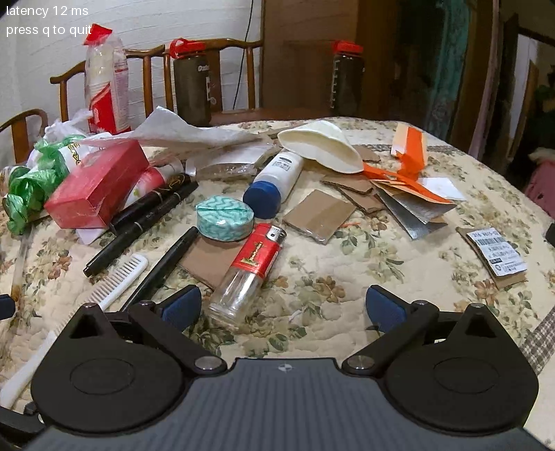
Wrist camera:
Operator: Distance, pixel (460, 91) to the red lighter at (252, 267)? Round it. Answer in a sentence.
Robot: The straight-line distance between pixel (460, 91) and the red lighter at (252, 267) is 128cm.
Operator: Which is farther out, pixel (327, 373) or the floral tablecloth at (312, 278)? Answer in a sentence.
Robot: Ranking pixel (327, 373) and the floral tablecloth at (312, 278) by depth, the farther comes out as the floral tablecloth at (312, 278).
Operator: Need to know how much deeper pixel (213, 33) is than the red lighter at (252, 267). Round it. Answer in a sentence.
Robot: Along the optical axis, pixel (213, 33) is offset behind the red lighter at (252, 267) by 90cm.
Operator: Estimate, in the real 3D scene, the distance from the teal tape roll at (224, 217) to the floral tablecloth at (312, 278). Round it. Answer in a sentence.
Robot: The Euclidean distance from the teal tape roll at (224, 217) to the floral tablecloth at (312, 278) measures 8cm.
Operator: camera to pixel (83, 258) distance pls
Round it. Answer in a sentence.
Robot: The distance from the camera to pixel (83, 258) is 17cm.
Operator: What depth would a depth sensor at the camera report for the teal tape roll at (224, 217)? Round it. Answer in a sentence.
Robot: The teal tape roll at (224, 217) appears at a camera distance of 19cm.
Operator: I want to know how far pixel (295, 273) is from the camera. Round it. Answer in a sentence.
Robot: The camera is separated from pixel (295, 273) by 18cm.
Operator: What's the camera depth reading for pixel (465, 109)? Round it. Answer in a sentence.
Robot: The estimated depth of pixel (465, 109) from the camera is 96cm.
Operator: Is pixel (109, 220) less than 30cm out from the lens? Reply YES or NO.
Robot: YES
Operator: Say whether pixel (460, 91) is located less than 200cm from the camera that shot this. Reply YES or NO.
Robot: YES
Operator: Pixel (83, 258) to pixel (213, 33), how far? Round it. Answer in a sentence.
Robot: From pixel (83, 258) to pixel (213, 33) it is 139cm.
